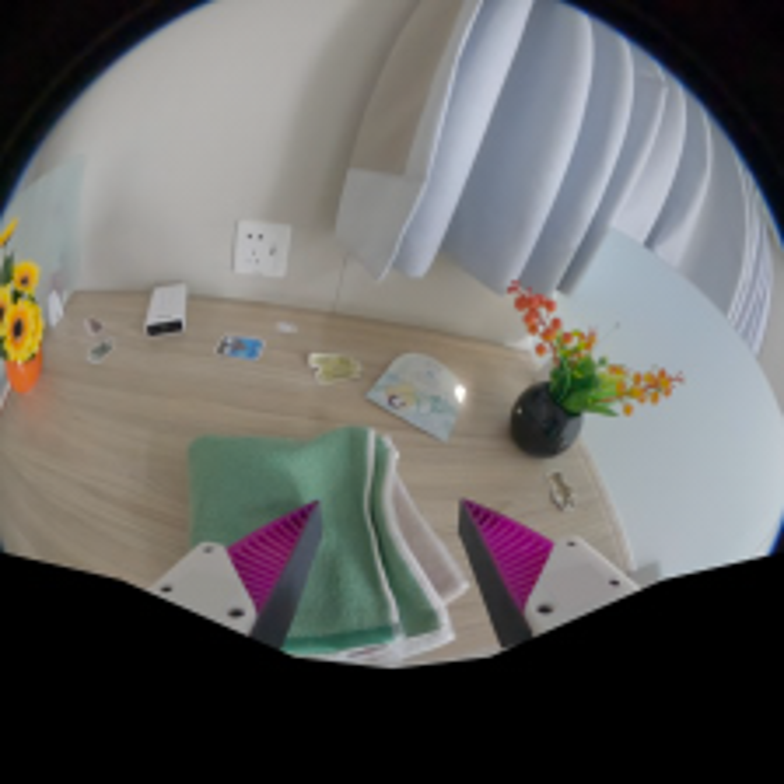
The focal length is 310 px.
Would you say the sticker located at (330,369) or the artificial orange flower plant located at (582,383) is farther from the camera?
The sticker, by depth.
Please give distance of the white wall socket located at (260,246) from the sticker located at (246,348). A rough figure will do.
I get 16cm.
